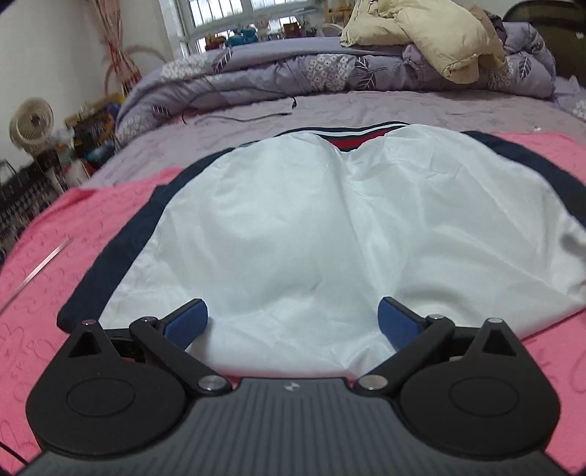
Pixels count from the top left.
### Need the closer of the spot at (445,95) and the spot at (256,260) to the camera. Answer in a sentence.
I'd say the spot at (256,260).

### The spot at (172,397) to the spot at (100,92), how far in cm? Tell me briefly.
Around 288.6 cm.

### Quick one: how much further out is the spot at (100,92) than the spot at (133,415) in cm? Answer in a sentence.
The spot at (100,92) is 177.8 cm farther back.

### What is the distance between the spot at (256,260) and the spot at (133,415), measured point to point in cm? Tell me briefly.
Somewhere around 12.8 cm.

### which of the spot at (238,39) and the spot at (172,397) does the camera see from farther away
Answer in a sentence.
The spot at (238,39) is deeper.

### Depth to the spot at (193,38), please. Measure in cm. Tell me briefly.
Somewhere near 229.0 cm.

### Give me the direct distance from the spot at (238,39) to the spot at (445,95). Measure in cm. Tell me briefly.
Around 255.4 cm.

